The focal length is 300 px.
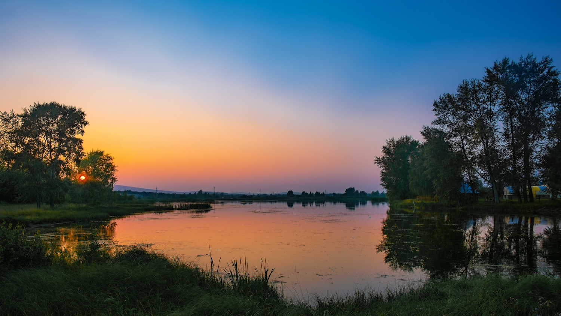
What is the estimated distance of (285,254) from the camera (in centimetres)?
1231

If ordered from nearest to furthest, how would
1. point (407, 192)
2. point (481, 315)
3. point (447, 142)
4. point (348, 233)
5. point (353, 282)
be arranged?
point (481, 315)
point (353, 282)
point (348, 233)
point (447, 142)
point (407, 192)

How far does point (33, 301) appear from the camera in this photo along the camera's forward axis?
504 centimetres

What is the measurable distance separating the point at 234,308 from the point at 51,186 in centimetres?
2957

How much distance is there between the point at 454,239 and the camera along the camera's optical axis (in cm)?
1445

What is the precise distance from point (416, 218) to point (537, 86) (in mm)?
15568

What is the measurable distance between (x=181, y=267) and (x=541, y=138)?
30.5 meters

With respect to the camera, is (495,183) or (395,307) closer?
(395,307)

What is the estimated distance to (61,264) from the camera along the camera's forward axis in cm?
741

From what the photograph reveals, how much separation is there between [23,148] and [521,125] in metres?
43.9

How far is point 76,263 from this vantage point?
7.69 meters

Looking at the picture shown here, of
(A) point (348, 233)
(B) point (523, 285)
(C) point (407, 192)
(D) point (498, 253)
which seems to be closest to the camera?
(B) point (523, 285)

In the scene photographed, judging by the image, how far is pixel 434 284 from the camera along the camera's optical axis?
6.78 meters

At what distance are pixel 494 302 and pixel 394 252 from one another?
7.77 metres

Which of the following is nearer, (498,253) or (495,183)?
(498,253)

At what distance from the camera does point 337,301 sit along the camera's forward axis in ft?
20.1

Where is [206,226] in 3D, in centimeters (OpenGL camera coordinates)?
(-576, -528, -2356)

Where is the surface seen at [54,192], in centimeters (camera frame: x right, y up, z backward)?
(-2009, -302, -2697)

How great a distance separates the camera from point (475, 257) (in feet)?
34.7

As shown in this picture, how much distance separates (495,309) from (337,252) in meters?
8.22

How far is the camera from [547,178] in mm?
23953

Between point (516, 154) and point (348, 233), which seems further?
point (516, 154)

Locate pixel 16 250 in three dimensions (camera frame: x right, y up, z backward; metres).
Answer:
(-6.12, -2.14, -7.03)
